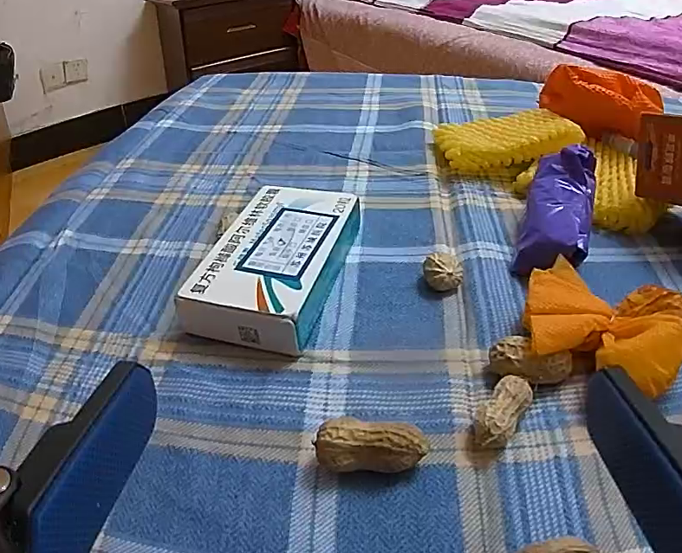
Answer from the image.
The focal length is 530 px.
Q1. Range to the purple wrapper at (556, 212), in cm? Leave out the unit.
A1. 21.9

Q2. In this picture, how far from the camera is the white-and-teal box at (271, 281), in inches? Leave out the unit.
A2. 7.8

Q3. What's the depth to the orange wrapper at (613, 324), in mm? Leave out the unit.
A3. 169

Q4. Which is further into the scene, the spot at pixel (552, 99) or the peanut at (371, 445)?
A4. spot at pixel (552, 99)

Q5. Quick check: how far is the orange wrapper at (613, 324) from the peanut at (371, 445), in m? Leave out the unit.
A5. 0.095

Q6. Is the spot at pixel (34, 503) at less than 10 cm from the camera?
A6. yes

